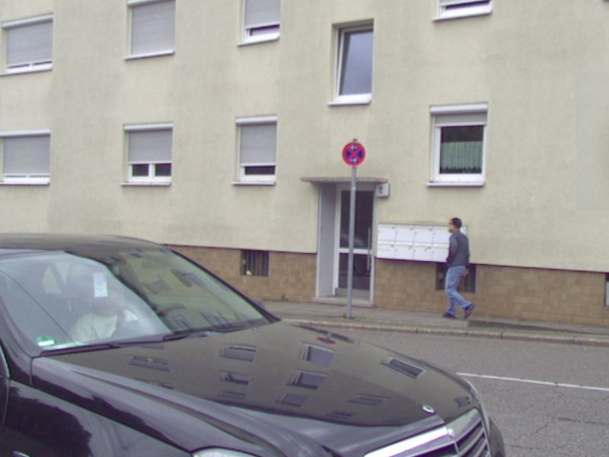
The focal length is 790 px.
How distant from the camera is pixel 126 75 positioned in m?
18.8

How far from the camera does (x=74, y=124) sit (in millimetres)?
19769

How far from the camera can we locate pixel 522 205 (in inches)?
526

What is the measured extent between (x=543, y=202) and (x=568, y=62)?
225 centimetres

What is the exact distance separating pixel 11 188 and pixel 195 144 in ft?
21.8

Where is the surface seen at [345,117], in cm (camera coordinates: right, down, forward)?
(78, -209, 1531)

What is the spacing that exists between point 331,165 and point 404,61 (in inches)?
93.3

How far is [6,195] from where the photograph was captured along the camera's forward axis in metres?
21.3

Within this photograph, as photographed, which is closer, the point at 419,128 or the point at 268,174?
the point at 419,128

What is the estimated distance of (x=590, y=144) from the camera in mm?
12753

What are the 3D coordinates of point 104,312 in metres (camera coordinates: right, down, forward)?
(-1.18, 0.49, 4.65)

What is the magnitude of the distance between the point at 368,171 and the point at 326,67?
226 cm

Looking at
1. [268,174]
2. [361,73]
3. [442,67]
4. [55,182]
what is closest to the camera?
[442,67]

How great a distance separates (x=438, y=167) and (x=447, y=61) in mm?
1839

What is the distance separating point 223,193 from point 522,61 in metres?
6.82

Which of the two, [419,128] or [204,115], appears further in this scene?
[204,115]

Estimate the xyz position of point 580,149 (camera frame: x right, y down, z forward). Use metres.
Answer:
(4.44, -1.23, 12.83)

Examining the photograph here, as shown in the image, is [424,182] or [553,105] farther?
[424,182]

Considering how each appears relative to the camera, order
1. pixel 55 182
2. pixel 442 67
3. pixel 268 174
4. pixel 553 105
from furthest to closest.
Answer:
pixel 55 182 > pixel 268 174 > pixel 442 67 > pixel 553 105

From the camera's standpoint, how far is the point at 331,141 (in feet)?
50.8

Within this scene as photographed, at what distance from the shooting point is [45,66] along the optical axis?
2071cm

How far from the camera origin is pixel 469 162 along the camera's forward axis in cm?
1421

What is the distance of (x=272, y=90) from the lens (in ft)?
53.5
